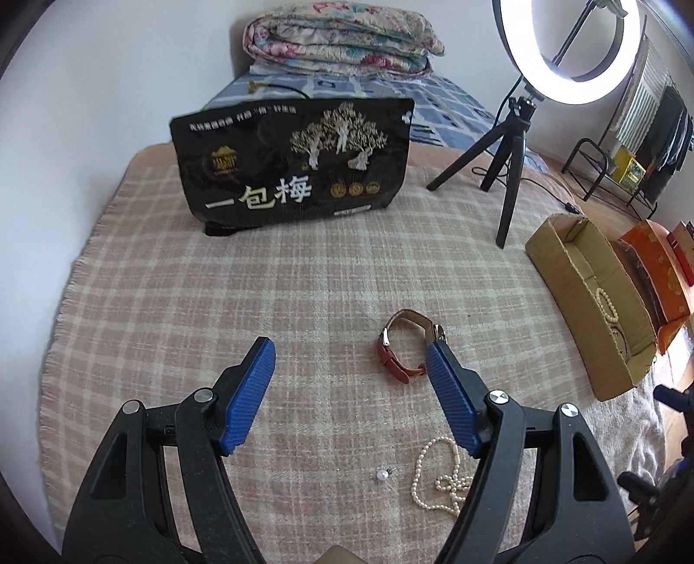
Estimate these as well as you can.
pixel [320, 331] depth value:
227 mm
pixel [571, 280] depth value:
239 mm
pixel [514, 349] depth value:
233 mm
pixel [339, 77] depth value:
771 mm
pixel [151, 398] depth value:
165 mm
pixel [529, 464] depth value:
161 mm
